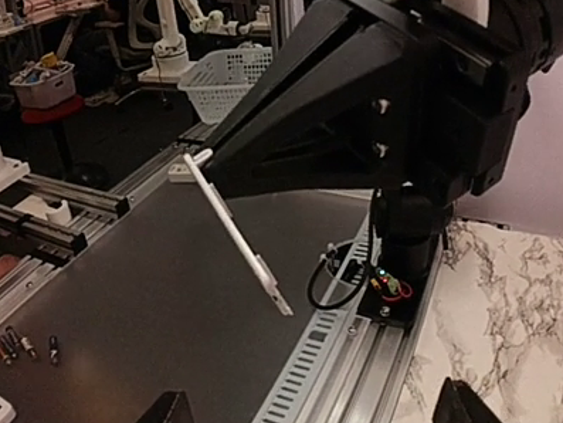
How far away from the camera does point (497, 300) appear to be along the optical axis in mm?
571

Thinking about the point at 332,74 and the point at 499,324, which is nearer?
the point at 332,74

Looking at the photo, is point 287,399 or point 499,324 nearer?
point 287,399

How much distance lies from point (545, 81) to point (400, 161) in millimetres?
576

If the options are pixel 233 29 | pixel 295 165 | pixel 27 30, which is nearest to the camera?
pixel 295 165

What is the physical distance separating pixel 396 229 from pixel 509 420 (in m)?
0.246

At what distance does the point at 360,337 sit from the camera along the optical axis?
0.545 m

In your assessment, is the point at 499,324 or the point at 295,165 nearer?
the point at 295,165

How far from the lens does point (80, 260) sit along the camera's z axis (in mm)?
692

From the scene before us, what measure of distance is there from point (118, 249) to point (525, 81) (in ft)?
2.177

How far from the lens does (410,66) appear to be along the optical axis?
144 mm

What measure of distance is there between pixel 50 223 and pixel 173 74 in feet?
2.264

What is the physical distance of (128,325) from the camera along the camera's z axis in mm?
579

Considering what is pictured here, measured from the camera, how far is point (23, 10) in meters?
2.774

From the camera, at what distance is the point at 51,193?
2.723 ft

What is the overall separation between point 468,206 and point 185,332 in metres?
0.495

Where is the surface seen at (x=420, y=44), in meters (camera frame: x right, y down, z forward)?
(0.044, -0.052, 0.143)

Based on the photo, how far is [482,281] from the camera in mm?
604

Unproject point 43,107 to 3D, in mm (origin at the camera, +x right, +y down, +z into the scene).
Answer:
(-1153, -478, 2129)

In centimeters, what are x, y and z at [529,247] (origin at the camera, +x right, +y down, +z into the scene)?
(36.1, 5.9, 65.1)

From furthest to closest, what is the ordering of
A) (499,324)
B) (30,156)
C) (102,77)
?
(102,77) → (30,156) → (499,324)

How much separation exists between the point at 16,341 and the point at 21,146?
8.211 ft

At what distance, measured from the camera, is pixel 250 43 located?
119.6 cm
